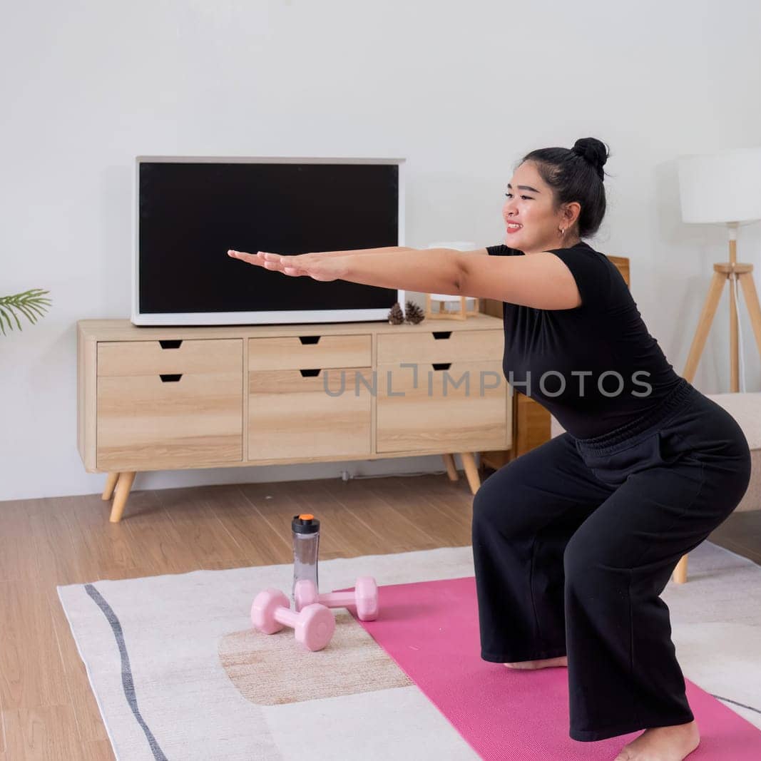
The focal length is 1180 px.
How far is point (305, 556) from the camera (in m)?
2.934
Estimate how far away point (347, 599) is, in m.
2.941
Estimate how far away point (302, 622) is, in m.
2.799
